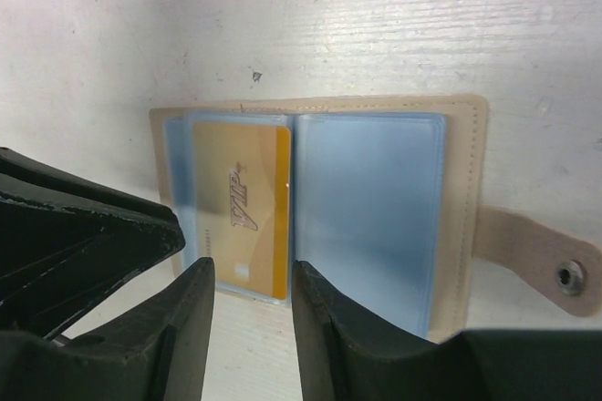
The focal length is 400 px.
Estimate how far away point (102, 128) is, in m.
0.243
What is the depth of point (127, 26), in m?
0.210
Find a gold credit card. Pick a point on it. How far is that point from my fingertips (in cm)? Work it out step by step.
Where the fingertips would meet: pixel (251, 266), depth ≈ 14.9 cm
Gold credit card: pixel (242, 150), depth ≈ 19.7 cm
Forward = object depth − fingertip depth = 19.7 − 14.9 = 4.8 cm
Right of the fingertips ≈ -0.6 cm
Down from the fingertips ≈ -5.2 cm
Total distance = √(forward² + right² + down²) = √(4.8² + (-0.6)² + (-5.2)²) = 7.1 cm
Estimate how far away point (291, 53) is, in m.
0.171
